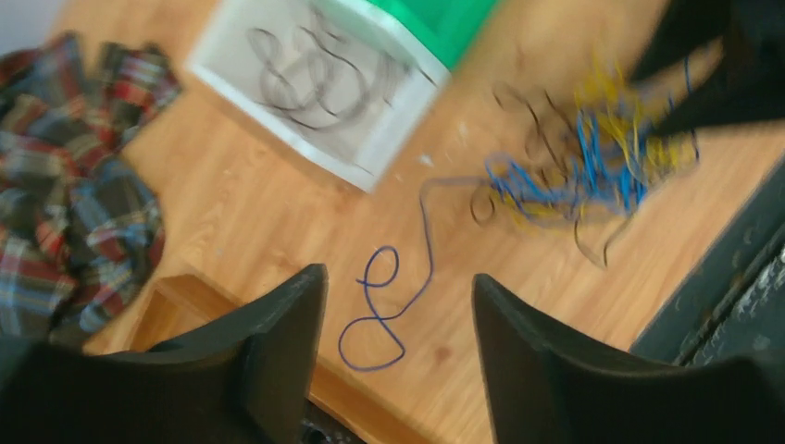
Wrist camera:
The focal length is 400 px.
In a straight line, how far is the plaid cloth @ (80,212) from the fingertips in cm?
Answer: 44.1 cm.
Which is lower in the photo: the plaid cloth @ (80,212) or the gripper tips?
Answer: The gripper tips.
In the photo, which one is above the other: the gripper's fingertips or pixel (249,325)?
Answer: The gripper's fingertips.
